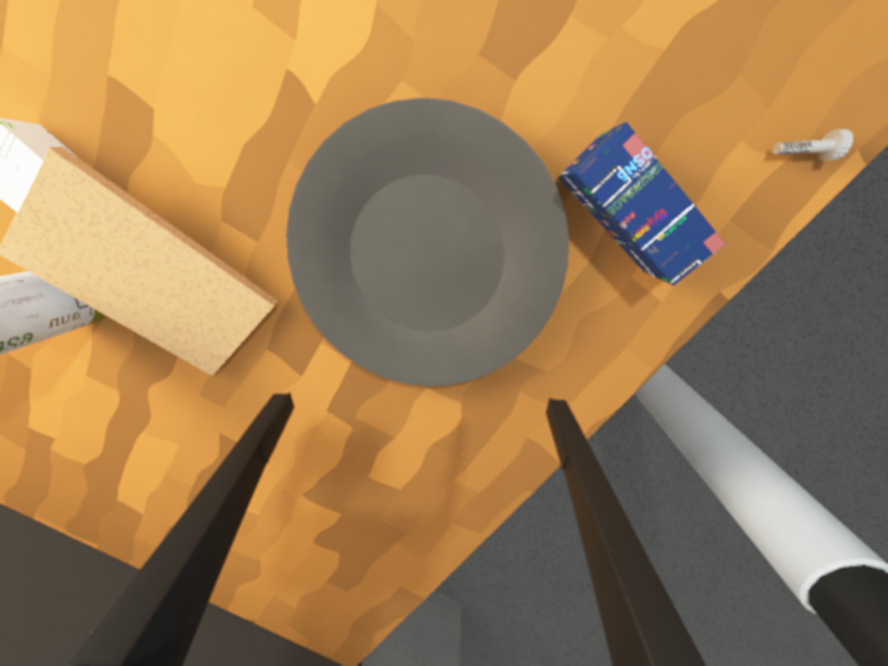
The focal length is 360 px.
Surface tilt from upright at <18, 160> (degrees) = 90
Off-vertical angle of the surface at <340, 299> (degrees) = 73
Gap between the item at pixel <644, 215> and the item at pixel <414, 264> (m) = 0.007
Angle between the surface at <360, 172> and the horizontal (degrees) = 17
